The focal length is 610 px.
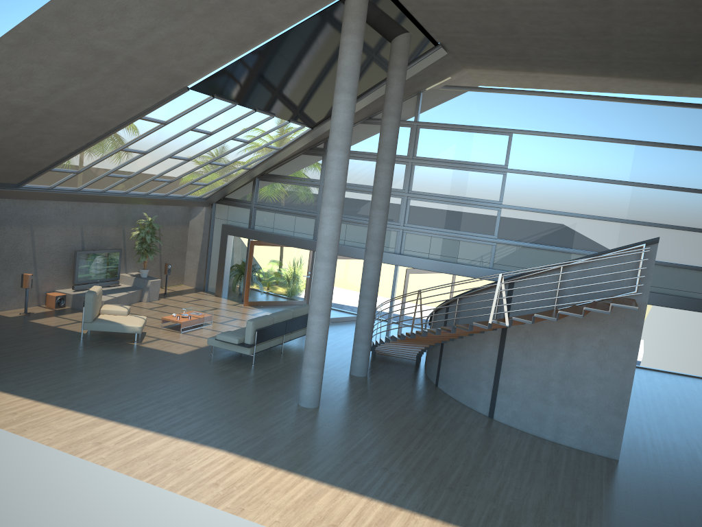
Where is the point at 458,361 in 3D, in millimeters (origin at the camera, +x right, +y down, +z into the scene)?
(2102, 1915, 11835)

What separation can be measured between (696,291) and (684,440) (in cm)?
461

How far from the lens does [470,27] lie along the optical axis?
38.0ft

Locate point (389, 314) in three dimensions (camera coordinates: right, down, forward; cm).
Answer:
(105, 138, 1644)

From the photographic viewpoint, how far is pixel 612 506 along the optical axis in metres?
8.19

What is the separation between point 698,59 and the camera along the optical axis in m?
11.8

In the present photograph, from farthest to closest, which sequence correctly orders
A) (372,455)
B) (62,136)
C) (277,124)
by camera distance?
(277,124) > (62,136) > (372,455)

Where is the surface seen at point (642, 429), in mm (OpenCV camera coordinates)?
(5517, 3131, 11499)

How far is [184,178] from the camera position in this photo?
631 inches

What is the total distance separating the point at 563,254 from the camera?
15.0 m

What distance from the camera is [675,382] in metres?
15.4

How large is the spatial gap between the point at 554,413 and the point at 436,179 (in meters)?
7.37

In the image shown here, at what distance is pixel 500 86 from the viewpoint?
1675cm

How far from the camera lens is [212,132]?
13471mm

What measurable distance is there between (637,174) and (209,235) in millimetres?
12531

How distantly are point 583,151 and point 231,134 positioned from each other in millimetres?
8382

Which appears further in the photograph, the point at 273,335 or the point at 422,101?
the point at 422,101

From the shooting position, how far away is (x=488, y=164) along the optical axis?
15.3 metres

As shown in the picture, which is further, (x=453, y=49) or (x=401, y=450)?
(x=453, y=49)

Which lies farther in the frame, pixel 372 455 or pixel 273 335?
pixel 273 335

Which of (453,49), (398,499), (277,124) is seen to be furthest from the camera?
(277,124)

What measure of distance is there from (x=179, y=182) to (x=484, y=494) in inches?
457

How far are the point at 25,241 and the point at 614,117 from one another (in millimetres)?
14336
